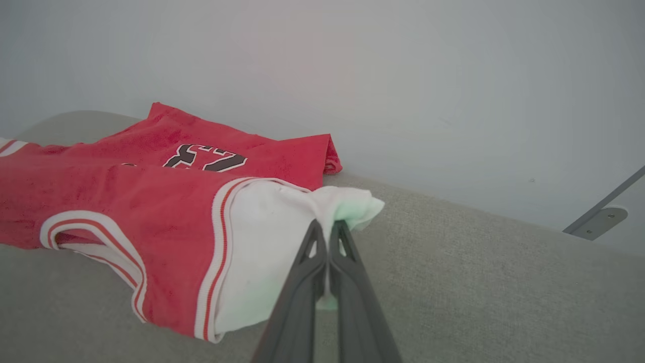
(1) camera to the pale wall @ (403, 75) distance pls
[inches]
Solution: 13.0 inches
(2) What depth does the camera see the garment @ (126, 217) at (inches)?
Solution: 7.4 inches
(3) What's the camera's distance to point (408, 180) (inches)?
Solution: 18.3 inches
(4) which one is more distant point (540, 116) or point (127, 79)
Solution: point (127, 79)
(5) Camera distance of point (133, 145) (inches)?
Solution: 13.4 inches
